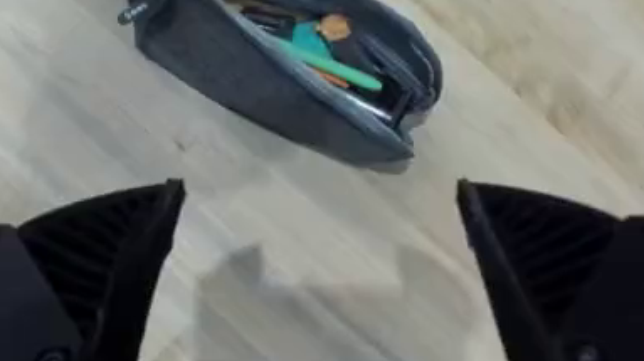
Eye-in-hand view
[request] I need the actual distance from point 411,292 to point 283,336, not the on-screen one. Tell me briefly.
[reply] The vector from point 411,292 to point 283,336 has a length of 101 millimetres.
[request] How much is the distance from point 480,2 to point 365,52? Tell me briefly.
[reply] The 3D distance between point 480,2 and point 365,52 comes to 123 millimetres.
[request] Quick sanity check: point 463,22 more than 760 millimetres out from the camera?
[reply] no
